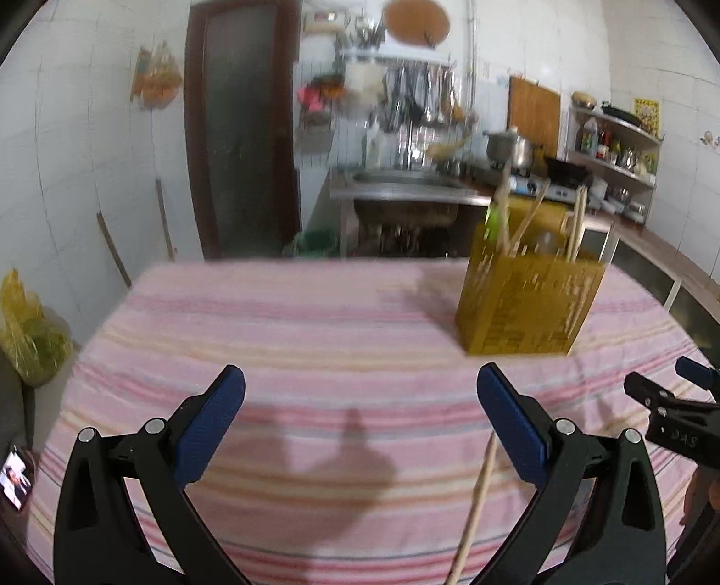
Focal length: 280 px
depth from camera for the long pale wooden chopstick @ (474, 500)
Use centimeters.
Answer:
Somewhere near 15.9 centimeters.
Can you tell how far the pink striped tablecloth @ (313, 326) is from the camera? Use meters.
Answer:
The depth is 0.325 meters.
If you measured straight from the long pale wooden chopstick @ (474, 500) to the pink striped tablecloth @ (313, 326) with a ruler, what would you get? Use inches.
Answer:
About 9.8 inches.
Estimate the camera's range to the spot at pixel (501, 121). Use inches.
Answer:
About 50.4 inches.
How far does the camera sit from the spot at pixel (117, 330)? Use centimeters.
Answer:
The camera is 27.3 centimeters from the spot at pixel (117, 330).
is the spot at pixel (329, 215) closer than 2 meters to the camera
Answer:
Yes
